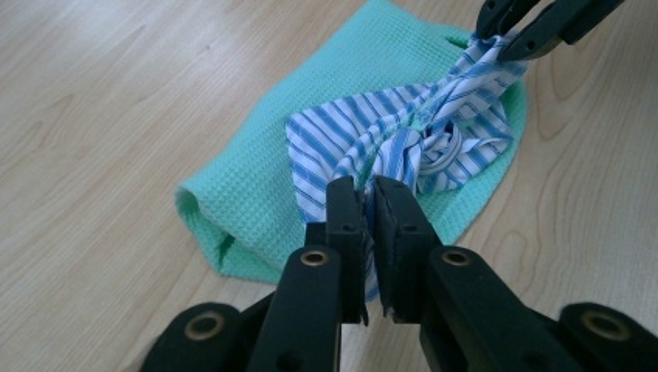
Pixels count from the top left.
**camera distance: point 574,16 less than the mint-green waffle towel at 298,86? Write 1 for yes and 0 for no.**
1

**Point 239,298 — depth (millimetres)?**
Around 151 millimetres.

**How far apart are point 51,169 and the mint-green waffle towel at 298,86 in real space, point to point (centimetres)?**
15.5 centimetres or so.

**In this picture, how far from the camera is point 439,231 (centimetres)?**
I'd estimate 15.1 centimetres.

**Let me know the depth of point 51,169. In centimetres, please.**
Close to 19.7 centimetres.

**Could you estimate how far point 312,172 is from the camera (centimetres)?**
Close to 14.6 centimetres.

